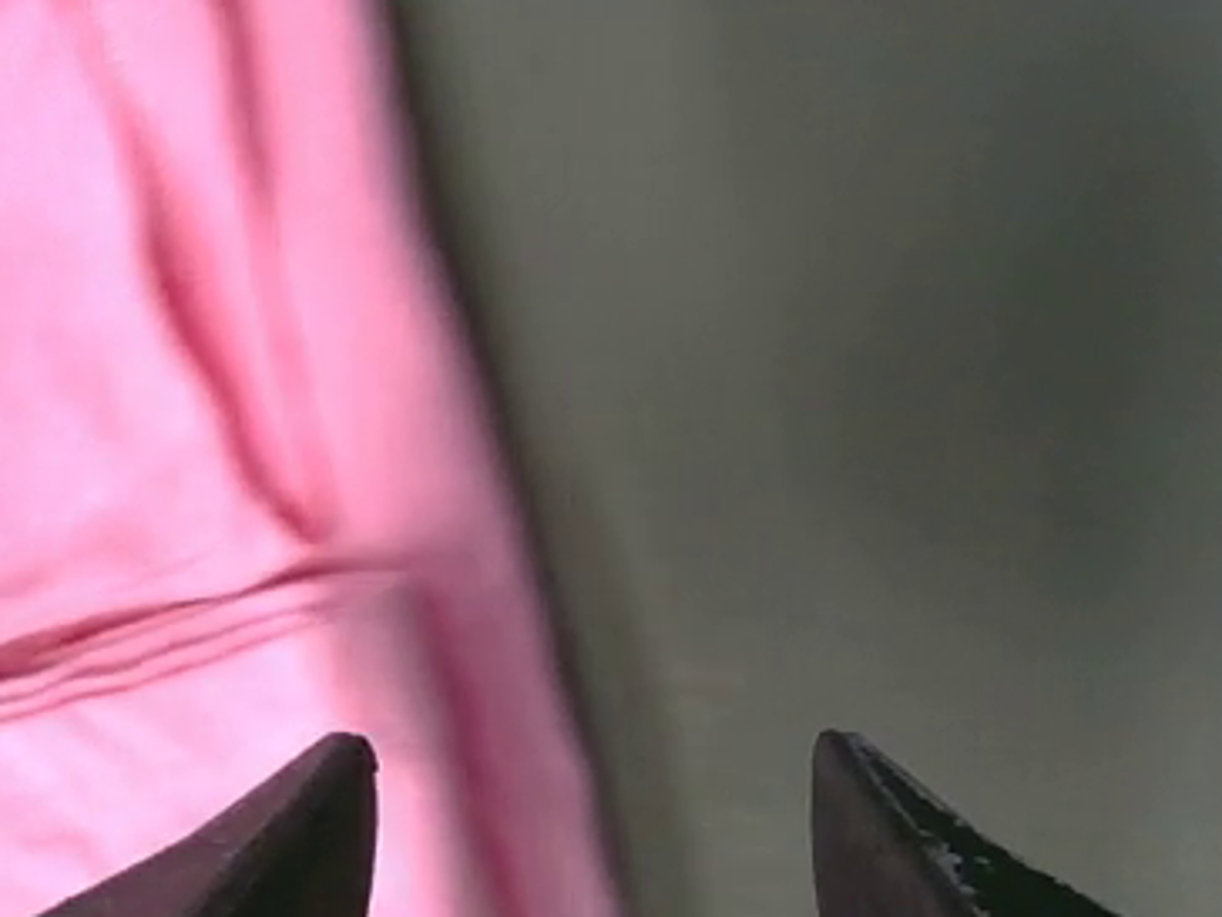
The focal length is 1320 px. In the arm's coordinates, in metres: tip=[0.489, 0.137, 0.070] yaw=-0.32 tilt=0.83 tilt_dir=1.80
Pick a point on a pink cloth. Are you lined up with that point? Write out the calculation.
Pink cloth: pixel (25, 361)
Where the gripper would land if it went straight down: (756, 670)
Error right in the image ≈ -0.131 m
Error up in the image ≈ 0.042 m
Image right, in the arm's axes = (cos(yaw), sin(yaw)) = (cos(-0.32), sin(-0.32)) = (0.949, -0.315)
Image up, in the arm's axes = (-sin(yaw), cos(yaw)) = (0.315, 0.949)
Move = error right · image right + error up · image up = -0.131 · (0.949, -0.315) + 0.042 · (0.315, 0.949) = (-0.111, 0.081) m
Target = tip + move = (0.489, 0.137) + (-0.111, 0.081) = (0.378, 0.218) m
Distance to move = √((-0.111)² + 0.081²) = 0.137 m
Lined up (within 0.02 m)? 0.137 ≥ 0.02, so no
